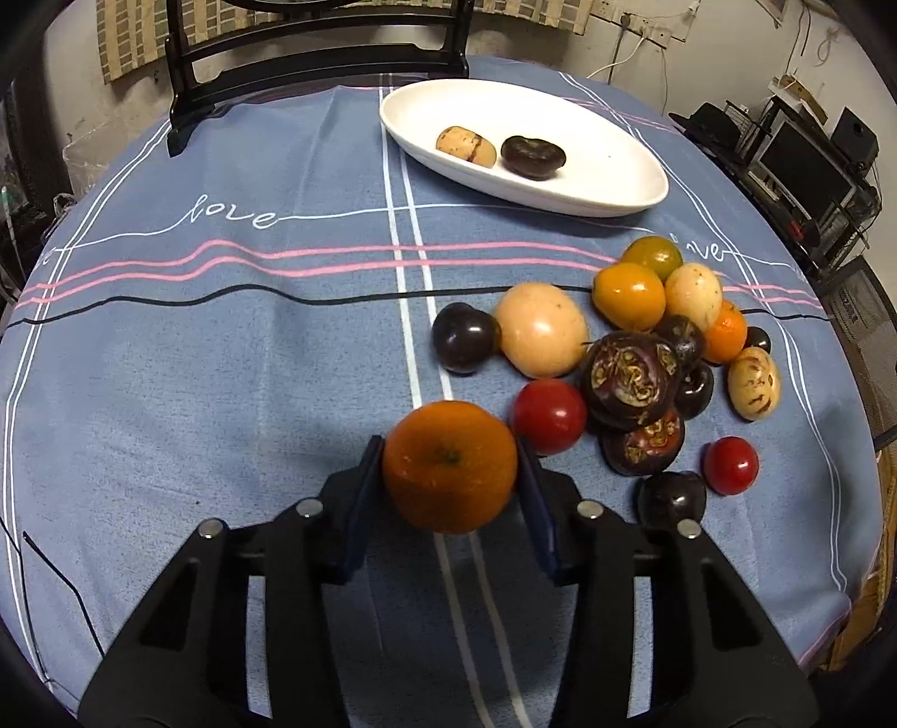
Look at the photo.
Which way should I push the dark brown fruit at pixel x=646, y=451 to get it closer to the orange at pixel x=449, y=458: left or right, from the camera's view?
Left.
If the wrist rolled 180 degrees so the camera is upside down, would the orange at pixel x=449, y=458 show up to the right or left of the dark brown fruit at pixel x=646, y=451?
Right.
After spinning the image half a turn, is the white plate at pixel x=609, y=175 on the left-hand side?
Yes.
